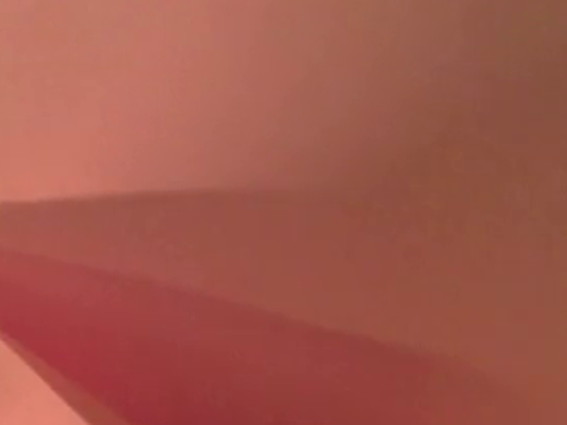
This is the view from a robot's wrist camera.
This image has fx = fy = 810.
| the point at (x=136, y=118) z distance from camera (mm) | 70 |
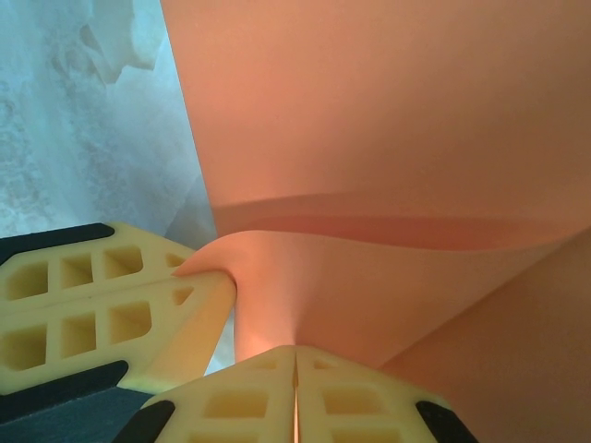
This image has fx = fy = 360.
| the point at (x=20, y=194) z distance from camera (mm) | 271 |
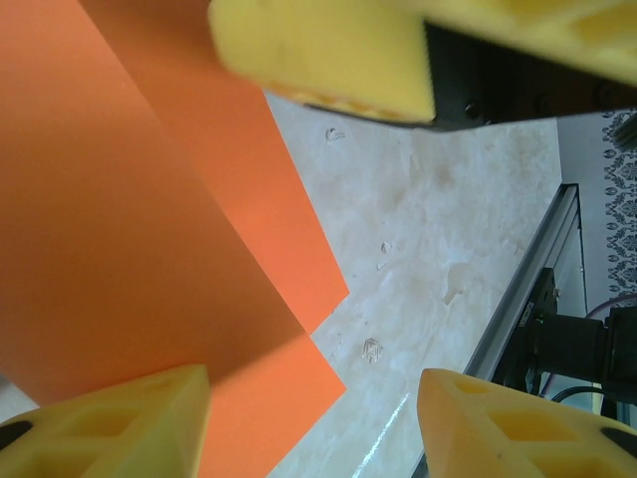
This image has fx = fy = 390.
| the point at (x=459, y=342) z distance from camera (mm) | 301 |
